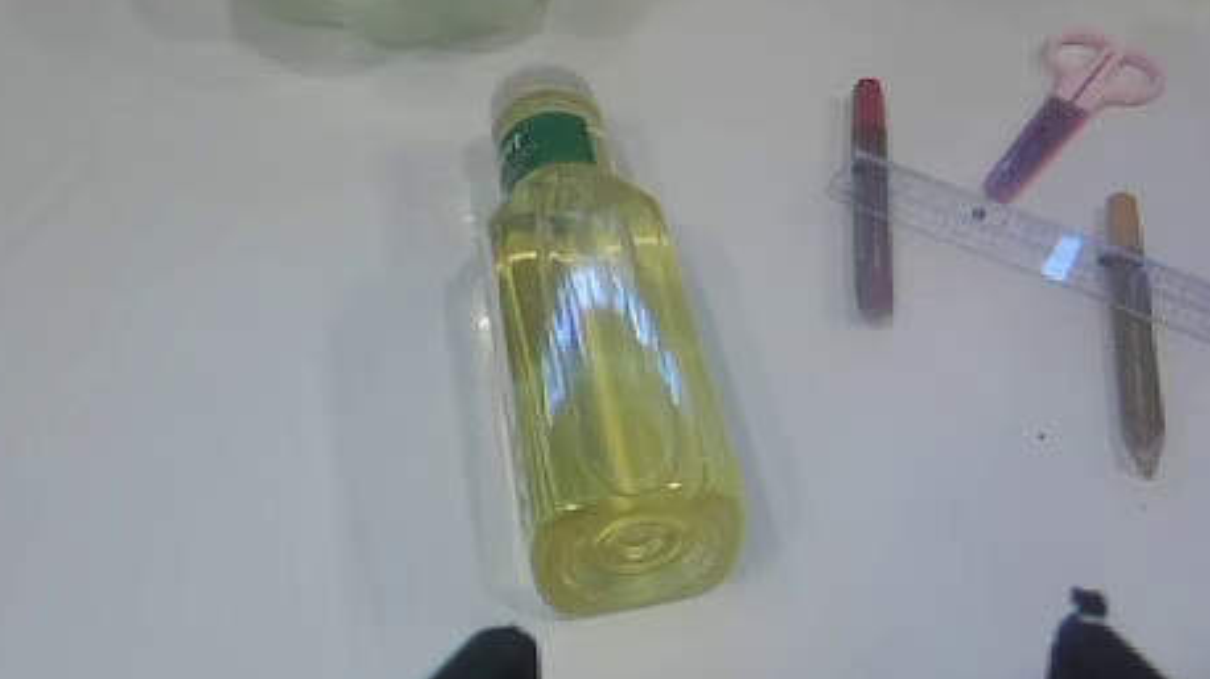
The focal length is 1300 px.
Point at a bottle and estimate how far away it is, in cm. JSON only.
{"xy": [627, 466], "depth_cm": 36.1}
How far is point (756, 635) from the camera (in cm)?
38.9
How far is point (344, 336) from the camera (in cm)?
45.1
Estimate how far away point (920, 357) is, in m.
0.463
